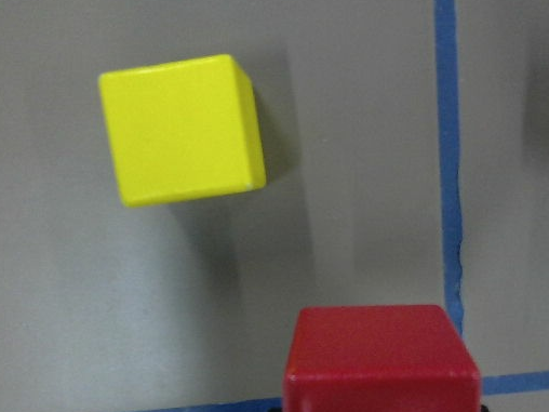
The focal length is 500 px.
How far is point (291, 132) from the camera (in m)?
0.231
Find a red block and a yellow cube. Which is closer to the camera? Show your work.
Red block: pixel (382, 387), depth ≈ 13.0 cm
Yellow cube: pixel (183, 128), depth ≈ 18.3 cm
Depths: 13.0 < 18.3
Closer to the camera: red block
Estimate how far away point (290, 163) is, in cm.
23.3
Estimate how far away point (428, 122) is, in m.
0.232
